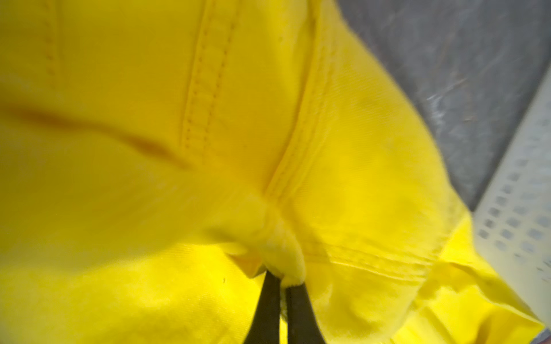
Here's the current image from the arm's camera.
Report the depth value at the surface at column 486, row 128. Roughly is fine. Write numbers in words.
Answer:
One hundred fifty-nine millimetres
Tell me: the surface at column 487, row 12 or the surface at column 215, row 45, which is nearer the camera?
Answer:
The surface at column 215, row 45
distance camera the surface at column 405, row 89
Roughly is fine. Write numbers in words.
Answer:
One hundred thirty millimetres
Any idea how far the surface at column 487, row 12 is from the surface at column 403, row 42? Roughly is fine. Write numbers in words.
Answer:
Sixty-five millimetres
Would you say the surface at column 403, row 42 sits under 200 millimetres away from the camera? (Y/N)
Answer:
Y
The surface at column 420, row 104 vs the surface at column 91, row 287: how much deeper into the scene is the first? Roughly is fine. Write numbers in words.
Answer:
Fifty millimetres
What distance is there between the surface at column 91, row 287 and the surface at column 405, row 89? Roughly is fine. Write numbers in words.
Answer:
Two hundred three millimetres
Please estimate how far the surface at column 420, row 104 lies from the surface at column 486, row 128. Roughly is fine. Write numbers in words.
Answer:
Seventy-five millimetres
